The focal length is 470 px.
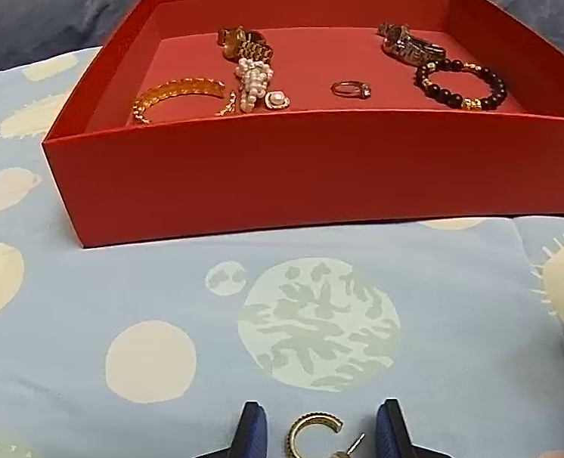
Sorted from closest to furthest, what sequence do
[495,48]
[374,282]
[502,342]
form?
[502,342], [374,282], [495,48]

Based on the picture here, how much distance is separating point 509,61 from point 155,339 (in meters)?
0.27

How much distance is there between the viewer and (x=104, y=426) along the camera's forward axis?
12.0 cm

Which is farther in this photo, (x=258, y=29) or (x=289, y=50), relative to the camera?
(x=258, y=29)

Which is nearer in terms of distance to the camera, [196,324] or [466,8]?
[196,324]

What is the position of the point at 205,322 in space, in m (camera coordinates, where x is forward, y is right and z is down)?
(0.147, -0.025, 0.029)

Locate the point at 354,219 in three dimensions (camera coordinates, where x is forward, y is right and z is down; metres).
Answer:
(0.178, 0.028, -0.004)

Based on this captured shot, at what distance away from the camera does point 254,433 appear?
0.340ft

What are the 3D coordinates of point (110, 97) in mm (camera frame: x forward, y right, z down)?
(218, -85, -67)

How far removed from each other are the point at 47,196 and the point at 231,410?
0.14m

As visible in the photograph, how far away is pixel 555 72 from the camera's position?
220mm

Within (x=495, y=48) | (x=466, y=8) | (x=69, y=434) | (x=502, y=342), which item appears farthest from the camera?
(x=466, y=8)

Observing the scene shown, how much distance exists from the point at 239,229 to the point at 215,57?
0.591ft

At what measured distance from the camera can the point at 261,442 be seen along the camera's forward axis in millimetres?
108

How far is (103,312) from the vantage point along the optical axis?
151mm

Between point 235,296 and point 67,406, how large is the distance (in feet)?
0.22

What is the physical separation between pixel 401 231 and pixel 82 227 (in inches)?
4.80

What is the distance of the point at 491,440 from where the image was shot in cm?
11.4

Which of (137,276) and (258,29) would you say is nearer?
(137,276)

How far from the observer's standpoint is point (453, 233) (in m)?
0.18

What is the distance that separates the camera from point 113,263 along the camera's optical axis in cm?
16.8

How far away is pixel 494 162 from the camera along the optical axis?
163 mm

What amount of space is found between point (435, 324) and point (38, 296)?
142 mm
